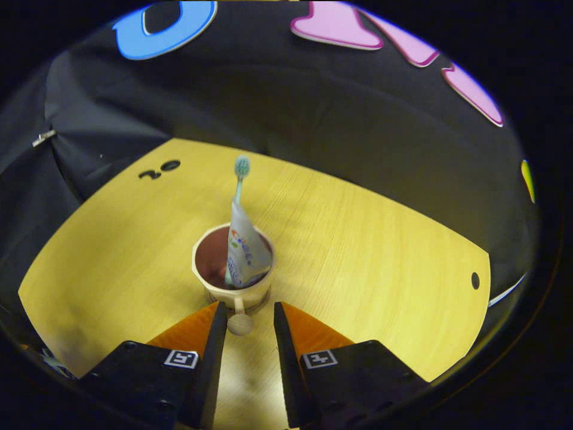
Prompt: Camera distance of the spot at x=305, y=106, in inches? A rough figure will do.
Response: The camera is 11 in from the spot at x=305, y=106.

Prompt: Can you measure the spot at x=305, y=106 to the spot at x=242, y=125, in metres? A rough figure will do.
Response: I'd say 0.16 m.

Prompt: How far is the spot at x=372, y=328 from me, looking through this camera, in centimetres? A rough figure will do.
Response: 22 cm.

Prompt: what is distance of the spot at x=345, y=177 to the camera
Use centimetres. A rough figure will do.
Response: Somewhere near 40 cm.

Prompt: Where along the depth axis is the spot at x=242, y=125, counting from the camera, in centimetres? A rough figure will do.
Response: It's roughly 36 cm from the lens.

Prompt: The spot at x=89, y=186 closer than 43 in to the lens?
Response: yep

